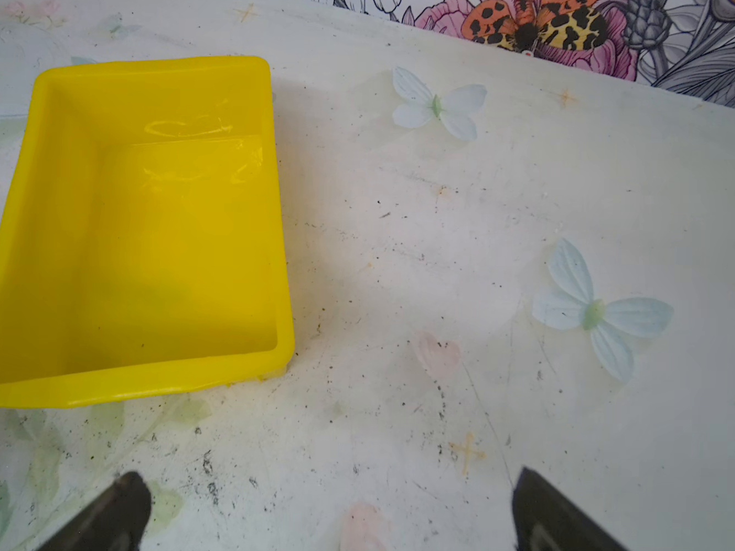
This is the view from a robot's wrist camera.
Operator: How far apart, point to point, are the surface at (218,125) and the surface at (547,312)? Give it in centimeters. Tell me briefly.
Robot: distance from the surface at (218,125) to the surface at (547,312) is roughly 32.9 centimeters
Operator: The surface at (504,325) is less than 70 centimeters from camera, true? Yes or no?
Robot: yes
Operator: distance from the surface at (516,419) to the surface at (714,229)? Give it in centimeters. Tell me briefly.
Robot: Going straight from the surface at (516,419) to the surface at (714,229) covers 27.2 centimeters.
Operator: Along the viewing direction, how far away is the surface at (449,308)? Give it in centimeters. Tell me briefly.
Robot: The surface at (449,308) sits 31.4 centimeters from the camera.
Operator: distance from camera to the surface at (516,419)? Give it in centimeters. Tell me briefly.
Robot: From the lens, the surface at (516,419) is about 28.5 centimeters away.
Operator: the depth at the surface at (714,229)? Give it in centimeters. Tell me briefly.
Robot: The distance between the lens and the surface at (714,229) is 38.2 centimeters.
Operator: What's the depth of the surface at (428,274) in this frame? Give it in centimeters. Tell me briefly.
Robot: The surface at (428,274) is at a depth of 32.4 centimeters.
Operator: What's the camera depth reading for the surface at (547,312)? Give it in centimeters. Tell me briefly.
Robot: Relative to the camera, the surface at (547,312) sits at a depth of 32.4 centimeters.
